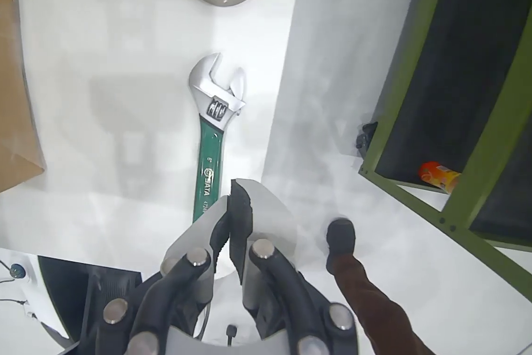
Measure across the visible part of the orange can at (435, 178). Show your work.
Real size ≈ 6.4 cm
Endpoints: (432, 186), (442, 166)
Size in the image = √((442 − 432)² + (186 − 166)²) = 22 px
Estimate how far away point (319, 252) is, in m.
0.938
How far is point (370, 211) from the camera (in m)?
0.854
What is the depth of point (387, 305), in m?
0.583
